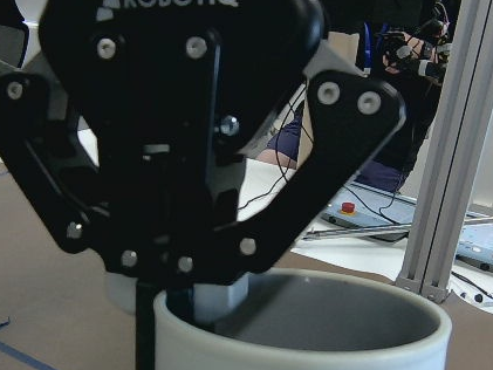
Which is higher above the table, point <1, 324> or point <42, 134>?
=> point <42, 134>
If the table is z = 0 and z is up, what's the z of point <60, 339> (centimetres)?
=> 0.0 centimeters
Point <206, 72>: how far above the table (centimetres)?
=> 35.4 centimeters
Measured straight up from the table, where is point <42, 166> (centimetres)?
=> 31.9 centimeters
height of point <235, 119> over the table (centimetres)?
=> 34.2 centimeters
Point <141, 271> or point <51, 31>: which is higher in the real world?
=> point <51, 31>
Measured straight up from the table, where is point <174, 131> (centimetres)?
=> 33.7 centimeters
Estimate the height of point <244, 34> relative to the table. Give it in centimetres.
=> 36.4 centimeters
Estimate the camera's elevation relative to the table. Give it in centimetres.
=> 37.6 centimeters
